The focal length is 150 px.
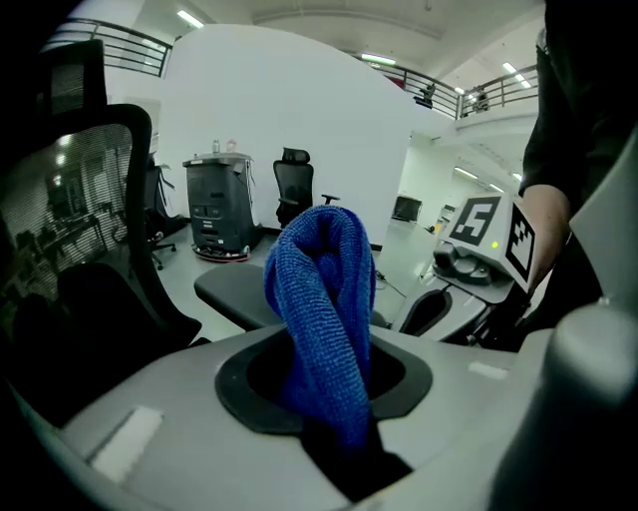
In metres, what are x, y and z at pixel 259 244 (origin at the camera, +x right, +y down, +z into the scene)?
(-0.793, -0.078, 1.837)

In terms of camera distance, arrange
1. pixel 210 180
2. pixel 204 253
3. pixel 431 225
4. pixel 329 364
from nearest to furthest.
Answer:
pixel 329 364, pixel 210 180, pixel 204 253, pixel 431 225

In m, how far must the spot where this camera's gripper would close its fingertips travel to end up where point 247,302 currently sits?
0.095

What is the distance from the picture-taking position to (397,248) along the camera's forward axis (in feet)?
7.314

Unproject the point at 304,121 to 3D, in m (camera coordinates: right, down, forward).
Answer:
(-0.193, -1.434, 1.368)

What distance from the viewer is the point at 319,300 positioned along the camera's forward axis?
0.224ft

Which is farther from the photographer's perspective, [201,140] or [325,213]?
[201,140]

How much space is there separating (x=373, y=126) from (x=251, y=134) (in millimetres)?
1404

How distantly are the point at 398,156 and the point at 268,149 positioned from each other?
1.521 m

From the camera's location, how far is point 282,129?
140.9 centimetres

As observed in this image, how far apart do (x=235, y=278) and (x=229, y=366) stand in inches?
5.58

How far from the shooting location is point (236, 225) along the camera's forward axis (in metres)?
1.311

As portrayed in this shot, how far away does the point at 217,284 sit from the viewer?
159 mm

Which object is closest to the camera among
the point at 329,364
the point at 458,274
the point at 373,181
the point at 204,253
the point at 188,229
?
the point at 329,364

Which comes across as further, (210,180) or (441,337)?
(210,180)

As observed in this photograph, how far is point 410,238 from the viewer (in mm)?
2724

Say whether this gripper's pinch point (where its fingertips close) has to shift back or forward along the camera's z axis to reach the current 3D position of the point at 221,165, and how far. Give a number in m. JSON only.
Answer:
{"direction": "forward", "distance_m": 0.910}

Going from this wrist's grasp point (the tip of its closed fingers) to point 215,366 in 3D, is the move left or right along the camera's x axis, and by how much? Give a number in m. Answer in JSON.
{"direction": "left", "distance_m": 0.054}

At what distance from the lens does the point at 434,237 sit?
3.095 metres

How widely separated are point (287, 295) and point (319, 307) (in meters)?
0.016

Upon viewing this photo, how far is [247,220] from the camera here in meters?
1.496

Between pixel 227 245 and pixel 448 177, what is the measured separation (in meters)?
5.657

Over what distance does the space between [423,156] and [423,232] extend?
2188 mm

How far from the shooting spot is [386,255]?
198.7 centimetres

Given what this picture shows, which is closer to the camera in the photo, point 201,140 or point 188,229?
point 201,140

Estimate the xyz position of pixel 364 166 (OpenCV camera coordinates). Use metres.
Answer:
(0.493, -0.976, 1.584)

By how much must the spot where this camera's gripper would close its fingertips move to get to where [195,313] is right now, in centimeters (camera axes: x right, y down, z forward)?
(-93.0, 41.4, 75.5)
